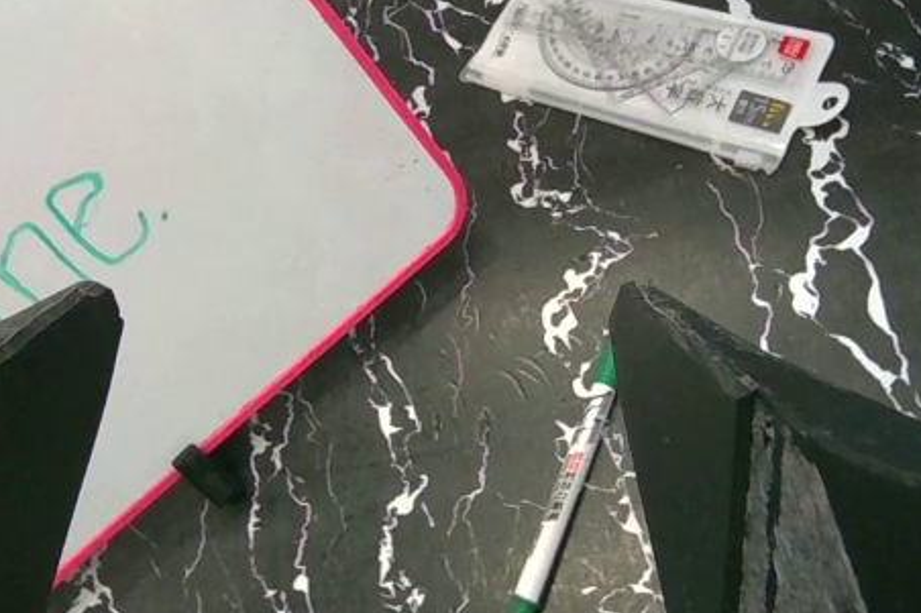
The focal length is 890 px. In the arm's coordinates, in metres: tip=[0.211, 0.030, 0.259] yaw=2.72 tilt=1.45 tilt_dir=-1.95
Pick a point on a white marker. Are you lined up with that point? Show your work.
White marker: at (581, 449)
Spot straight below the gripper: (598, 560)
Offset right in the picture ≈ -0.001 m
Offset up in the picture ≈ 0.044 m
Picture right, in the arm's axes = (cos(yaw), sin(yaw)) = (cos(2.72), sin(2.72)) = (-0.912, 0.409)
Picture up, in the arm's axes = (-sin(yaw), cos(yaw)) = (-0.409, -0.912)
Move = offset right · picture right + offset up · picture up = -0.001 · (-0.912, 0.409) + 0.044 · (-0.409, -0.912) = (-0.017, -0.041) m
Target = tip + move = (0.211, 0.030) + (-0.017, -0.041) = (0.194, -0.011) m
Length of the move = √((-0.017)² + (-0.041)²) = 0.044 m
Lined up (within 0.02 m)? 0.044 ≥ 0.02, so no
